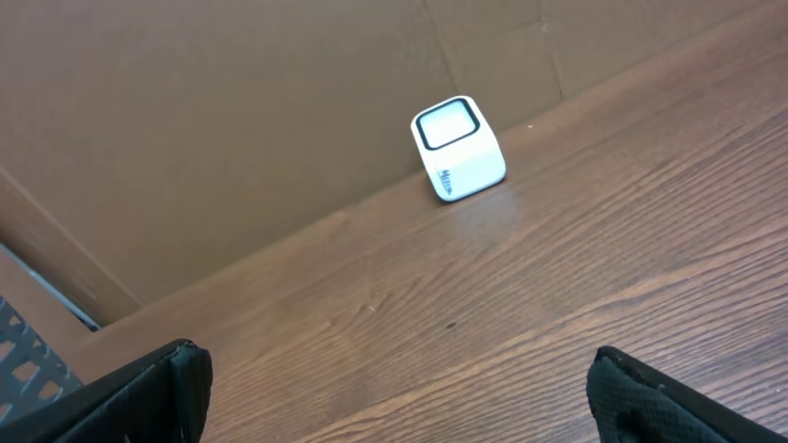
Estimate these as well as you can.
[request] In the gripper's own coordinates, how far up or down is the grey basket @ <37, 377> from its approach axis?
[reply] down 13.8 cm
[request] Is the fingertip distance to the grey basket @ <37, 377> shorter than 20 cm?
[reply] no
